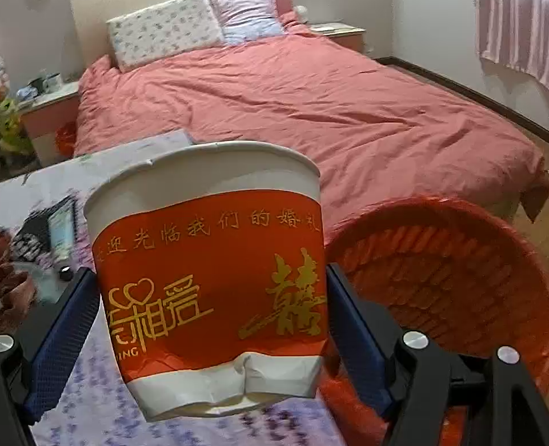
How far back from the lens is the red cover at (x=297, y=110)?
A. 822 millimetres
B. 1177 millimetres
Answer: B
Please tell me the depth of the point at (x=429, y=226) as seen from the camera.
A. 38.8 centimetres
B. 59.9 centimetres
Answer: A
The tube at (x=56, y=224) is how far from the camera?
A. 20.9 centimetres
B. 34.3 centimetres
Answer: B
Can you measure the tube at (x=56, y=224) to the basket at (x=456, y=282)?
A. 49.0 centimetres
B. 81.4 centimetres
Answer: A
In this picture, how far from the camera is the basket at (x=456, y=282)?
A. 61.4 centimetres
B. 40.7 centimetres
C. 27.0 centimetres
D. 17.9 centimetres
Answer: B
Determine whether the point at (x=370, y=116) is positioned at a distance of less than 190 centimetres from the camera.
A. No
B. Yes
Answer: B
